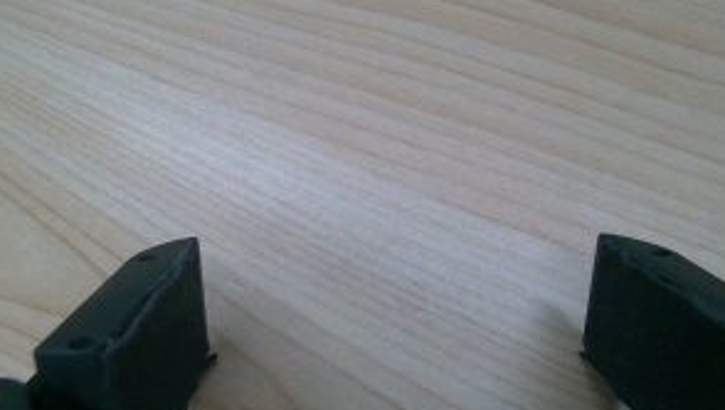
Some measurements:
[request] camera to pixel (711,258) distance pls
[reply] I'd estimate 0.125 m.
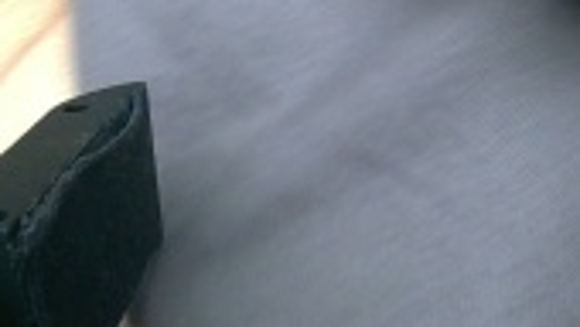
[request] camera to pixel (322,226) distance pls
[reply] I'd estimate 0.096 m.
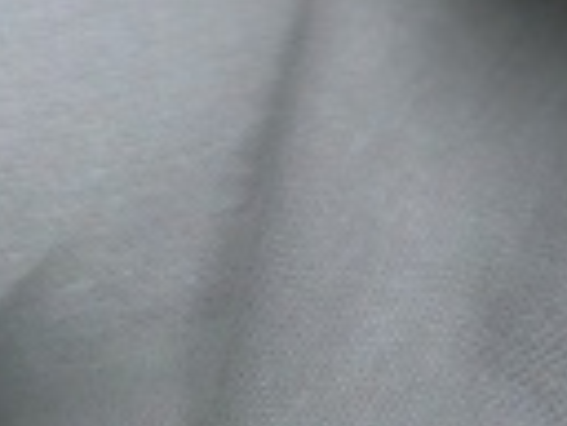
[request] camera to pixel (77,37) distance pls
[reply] I'd estimate 0.112 m.
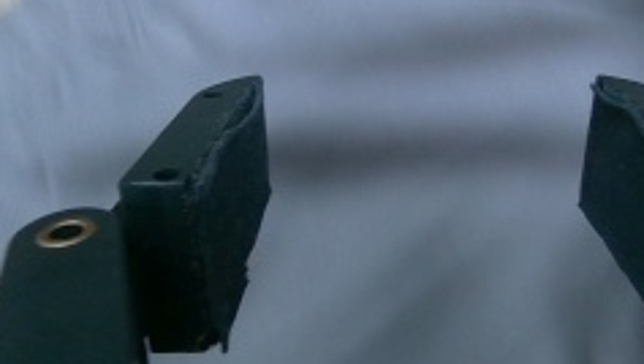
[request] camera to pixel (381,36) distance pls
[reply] I'd estimate 0.187 m.
